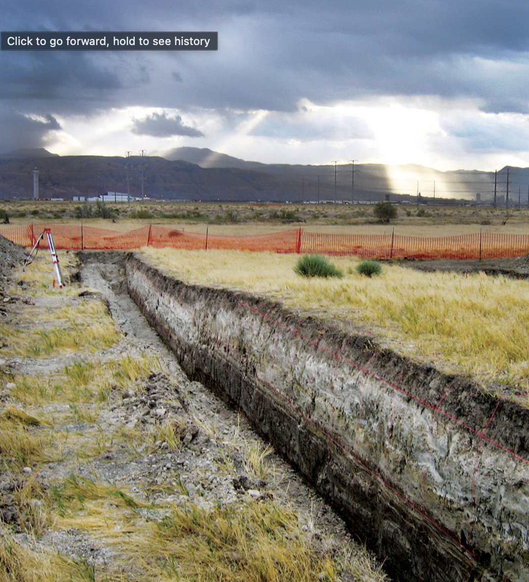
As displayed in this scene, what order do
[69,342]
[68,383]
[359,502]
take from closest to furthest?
[359,502], [68,383], [69,342]

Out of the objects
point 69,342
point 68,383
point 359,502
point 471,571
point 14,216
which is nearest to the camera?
point 471,571

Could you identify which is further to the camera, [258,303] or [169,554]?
[258,303]

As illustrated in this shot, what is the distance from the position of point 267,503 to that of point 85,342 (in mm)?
7249

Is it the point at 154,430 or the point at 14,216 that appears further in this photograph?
the point at 14,216

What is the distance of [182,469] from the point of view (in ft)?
21.9

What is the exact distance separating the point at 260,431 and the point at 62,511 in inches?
156

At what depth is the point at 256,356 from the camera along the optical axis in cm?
966

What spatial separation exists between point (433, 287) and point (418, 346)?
17.1 feet

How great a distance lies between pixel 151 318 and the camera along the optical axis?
1741cm

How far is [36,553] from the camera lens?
463cm

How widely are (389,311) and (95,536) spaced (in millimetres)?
5804

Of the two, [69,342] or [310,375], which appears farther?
[69,342]

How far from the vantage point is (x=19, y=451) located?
21.7 feet

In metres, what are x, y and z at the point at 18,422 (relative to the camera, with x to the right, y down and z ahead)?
(-3.15, 1.69, 7.44)

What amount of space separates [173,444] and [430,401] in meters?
3.19

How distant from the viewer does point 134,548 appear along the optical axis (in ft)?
16.4

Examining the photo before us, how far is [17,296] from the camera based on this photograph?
55.5 ft

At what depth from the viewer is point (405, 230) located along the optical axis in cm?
5082

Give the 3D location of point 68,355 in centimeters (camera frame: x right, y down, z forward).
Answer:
(-376, 125, 1116)

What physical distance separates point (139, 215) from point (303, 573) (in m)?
61.6

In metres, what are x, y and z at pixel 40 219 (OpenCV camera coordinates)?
(-21.76, -6.99, 56.50)

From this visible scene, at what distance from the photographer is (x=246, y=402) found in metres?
9.62
